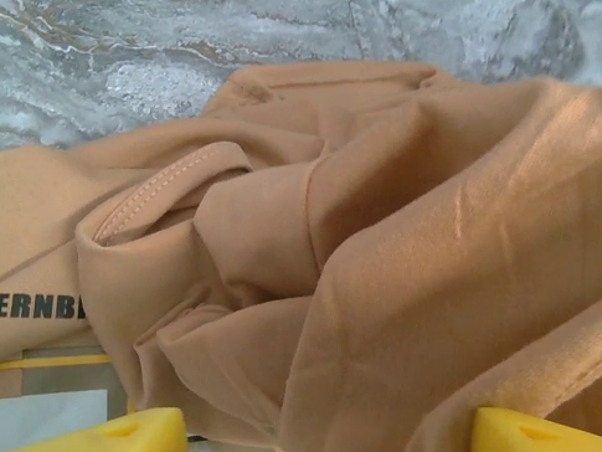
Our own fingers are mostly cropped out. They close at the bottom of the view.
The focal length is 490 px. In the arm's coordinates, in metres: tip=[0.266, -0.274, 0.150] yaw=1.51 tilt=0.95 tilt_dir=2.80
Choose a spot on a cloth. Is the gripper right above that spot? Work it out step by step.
Cloth: at (360, 255)
Going straight down, the gripper lands at: (294, 445)
Offset right in the picture ≈ 0.002 m
Offset up in the picture ≈ 0.033 m
Picture right, in the arm's axes = (cos(yaw), sin(yaw)) = (cos(1.51), sin(1.51)) = (0.061, 0.998)
Picture up, in the arm's axes = (-sin(yaw), cos(yaw)) = (-0.998, 0.061)
Move = offset right × picture right + offset up × picture up = 0.002 × (0.061, 0.998) + 0.033 × (-0.998, 0.061) = (-0.033, 0.004) m
Target = tip + move = (0.266, -0.274) + (-0.033, 0.004) = (0.233, -0.270) m
Distance to move = √((-0.033)² + 0.004²) = 0.033 m
Lined up (within 0.02 m)? 0.033 ≥ 0.02, so no
